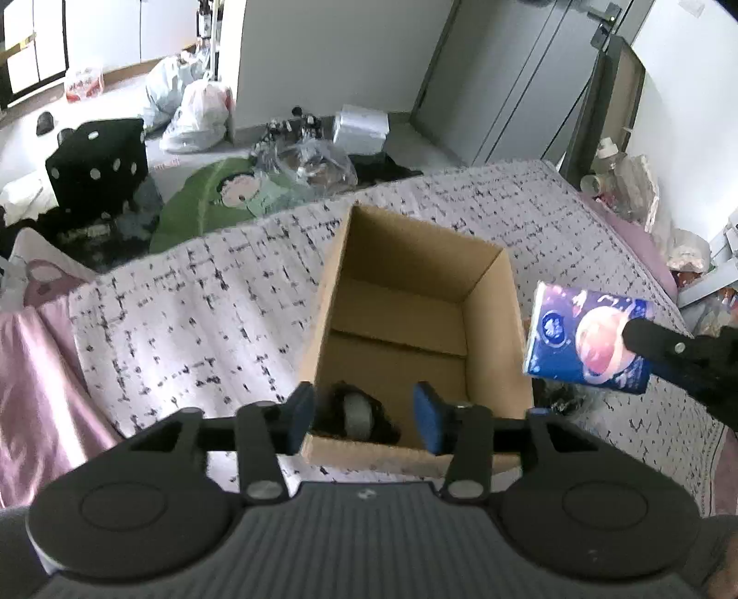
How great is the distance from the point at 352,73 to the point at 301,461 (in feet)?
4.650

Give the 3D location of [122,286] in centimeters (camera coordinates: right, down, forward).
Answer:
(-23.7, -2.1, 27.5)

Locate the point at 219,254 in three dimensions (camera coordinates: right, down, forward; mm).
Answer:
(-146, -54, 320)

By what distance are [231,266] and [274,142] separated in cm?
91.6

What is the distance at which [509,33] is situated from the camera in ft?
3.061

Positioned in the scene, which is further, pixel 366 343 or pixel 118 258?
pixel 118 258

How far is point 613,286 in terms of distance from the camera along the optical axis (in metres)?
0.474

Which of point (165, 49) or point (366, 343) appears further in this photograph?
point (165, 49)

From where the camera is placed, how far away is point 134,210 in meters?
0.862

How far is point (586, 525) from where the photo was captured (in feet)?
0.139

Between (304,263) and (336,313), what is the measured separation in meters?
0.066

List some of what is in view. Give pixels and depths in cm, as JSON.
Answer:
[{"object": "bedspread", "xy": [208, 323], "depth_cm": 28.4}, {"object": "dark soft toy", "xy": [355, 417], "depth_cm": 24.0}, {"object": "cardboard box", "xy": [489, 369], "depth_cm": 28.1}]

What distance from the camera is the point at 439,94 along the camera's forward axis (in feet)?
4.463

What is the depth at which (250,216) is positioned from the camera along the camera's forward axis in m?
0.965

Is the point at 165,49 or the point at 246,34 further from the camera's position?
the point at 165,49

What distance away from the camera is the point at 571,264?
47.4cm

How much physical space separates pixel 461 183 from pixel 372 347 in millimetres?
329

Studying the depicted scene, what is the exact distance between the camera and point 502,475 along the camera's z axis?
0.268 meters
